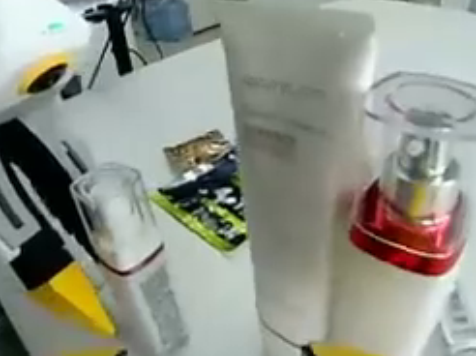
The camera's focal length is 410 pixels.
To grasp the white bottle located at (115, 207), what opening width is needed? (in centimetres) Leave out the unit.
3.0
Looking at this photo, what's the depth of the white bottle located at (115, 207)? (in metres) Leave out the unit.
0.167
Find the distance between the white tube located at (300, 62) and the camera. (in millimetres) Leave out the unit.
121
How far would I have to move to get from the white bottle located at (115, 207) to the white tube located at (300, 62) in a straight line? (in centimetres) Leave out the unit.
9.6
